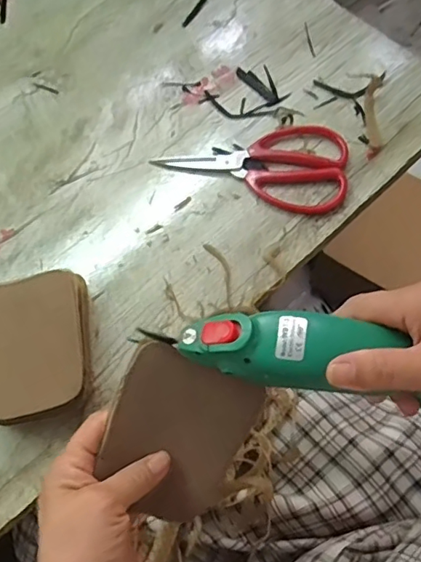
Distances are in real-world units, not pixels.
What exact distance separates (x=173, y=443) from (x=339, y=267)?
74.4cm

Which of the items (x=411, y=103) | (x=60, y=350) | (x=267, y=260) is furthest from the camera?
(x=411, y=103)

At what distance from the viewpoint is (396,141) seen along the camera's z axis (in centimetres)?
54.7

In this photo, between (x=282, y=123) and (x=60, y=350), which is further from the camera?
(x=282, y=123)

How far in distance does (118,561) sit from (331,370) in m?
0.16

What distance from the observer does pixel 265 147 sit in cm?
54.9

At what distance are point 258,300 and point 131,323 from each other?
11.5 cm

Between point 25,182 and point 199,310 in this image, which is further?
point 25,182

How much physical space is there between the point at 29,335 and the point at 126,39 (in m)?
0.38

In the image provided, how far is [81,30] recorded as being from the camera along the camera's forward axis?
66.1 cm

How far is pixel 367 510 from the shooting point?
402mm

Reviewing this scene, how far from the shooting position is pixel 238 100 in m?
0.59

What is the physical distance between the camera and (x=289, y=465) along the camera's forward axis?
0.44 metres

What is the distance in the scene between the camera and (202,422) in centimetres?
34.6

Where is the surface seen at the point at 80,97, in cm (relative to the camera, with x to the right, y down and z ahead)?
(-13.8, -19.5, 61.3)

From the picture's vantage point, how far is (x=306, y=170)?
0.54 metres

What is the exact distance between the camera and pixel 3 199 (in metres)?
0.56

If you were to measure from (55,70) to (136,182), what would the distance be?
18.4 centimetres

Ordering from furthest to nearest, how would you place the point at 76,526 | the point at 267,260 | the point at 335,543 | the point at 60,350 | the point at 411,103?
the point at 411,103 → the point at 267,260 → the point at 60,350 → the point at 335,543 → the point at 76,526

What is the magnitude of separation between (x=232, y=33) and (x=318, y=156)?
0.20 metres

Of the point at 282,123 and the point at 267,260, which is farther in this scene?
the point at 282,123

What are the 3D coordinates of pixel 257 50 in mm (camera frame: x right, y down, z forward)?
(54, -254, 621)

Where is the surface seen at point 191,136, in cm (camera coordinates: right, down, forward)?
(-1.8, -14.8, 57.4)
